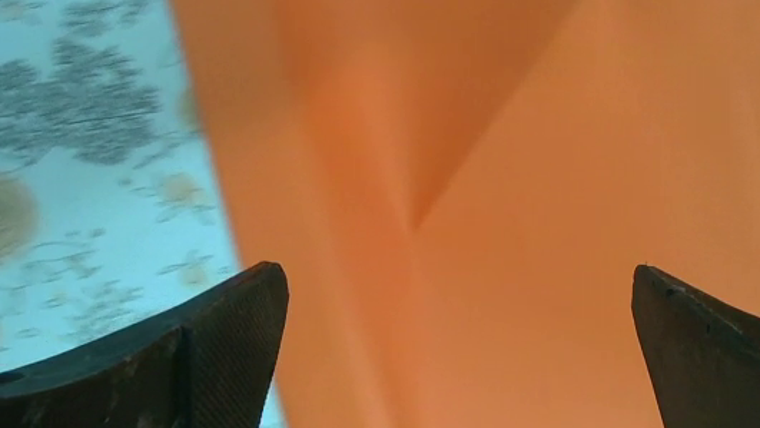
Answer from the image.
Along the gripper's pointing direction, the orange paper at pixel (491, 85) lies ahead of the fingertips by 17 cm.
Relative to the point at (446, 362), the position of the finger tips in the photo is higher.
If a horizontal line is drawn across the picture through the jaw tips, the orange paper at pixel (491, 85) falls above it.
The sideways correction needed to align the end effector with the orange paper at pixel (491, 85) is 2 cm right.
